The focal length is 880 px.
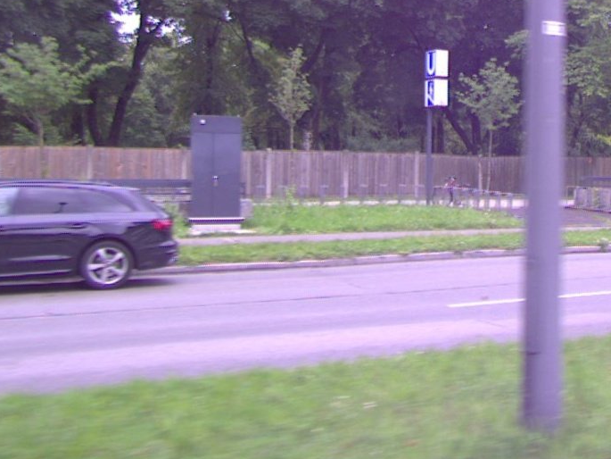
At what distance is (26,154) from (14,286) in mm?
19815

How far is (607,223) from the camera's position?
62.1 ft

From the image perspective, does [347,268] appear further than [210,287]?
Yes

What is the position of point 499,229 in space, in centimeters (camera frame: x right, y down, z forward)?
(399, 4, 1779)

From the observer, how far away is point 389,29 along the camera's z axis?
4552 cm

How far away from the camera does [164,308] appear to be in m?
9.95

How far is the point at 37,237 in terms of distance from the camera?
12550 millimetres

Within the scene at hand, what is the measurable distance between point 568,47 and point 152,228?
2489cm

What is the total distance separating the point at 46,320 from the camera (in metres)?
9.43

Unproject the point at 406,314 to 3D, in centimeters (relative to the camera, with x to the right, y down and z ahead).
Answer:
(101, 82, 878)

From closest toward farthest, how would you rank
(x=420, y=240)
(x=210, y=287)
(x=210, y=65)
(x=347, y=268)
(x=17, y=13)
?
(x=210, y=287), (x=347, y=268), (x=420, y=240), (x=17, y=13), (x=210, y=65)

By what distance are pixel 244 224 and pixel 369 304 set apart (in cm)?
970

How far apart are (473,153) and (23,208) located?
88.6 feet

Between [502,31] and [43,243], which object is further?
[502,31]

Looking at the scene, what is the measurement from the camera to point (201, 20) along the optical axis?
54.0m

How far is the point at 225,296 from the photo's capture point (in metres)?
10.8

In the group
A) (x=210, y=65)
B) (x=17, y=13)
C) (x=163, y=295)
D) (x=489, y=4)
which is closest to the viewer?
(x=163, y=295)

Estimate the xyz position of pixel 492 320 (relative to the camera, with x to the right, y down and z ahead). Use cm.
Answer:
(181, 86, 846)

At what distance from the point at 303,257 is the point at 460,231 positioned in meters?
3.53

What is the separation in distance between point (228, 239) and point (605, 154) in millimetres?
28064

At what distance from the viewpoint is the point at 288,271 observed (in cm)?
1407

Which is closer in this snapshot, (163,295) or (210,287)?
(163,295)

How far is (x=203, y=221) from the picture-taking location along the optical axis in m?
19.1
